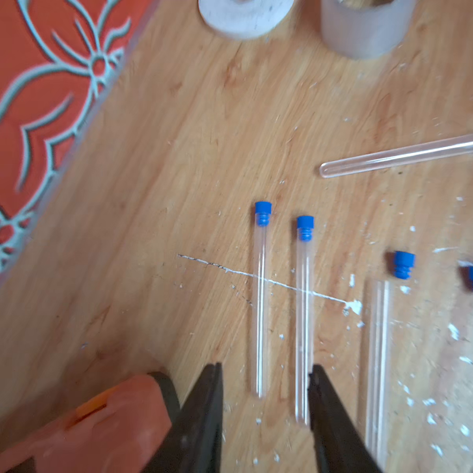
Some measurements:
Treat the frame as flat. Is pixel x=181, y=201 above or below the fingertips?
Above
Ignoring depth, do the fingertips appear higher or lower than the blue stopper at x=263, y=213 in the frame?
Lower
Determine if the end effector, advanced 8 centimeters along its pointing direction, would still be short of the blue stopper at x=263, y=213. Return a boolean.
True
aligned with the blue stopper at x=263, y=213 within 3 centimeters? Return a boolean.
True
